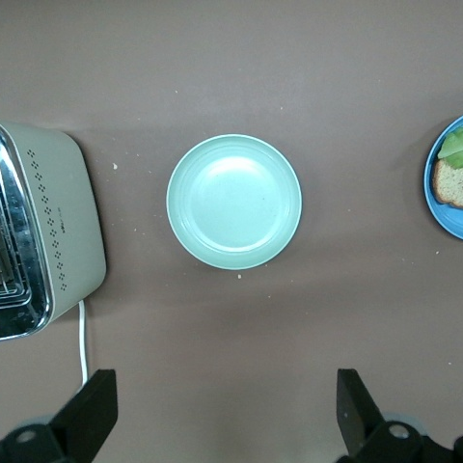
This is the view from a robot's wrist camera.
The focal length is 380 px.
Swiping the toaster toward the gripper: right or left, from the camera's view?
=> right
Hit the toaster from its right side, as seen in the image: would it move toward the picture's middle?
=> no
